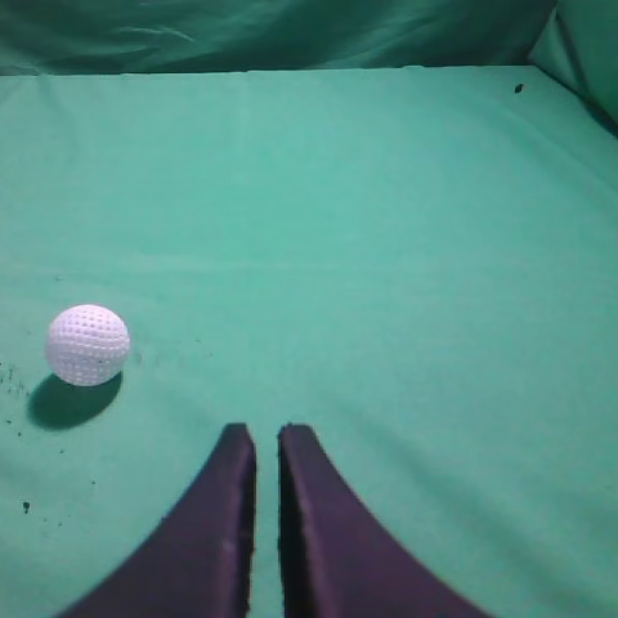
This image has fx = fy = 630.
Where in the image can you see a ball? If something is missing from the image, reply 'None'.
(89, 345)
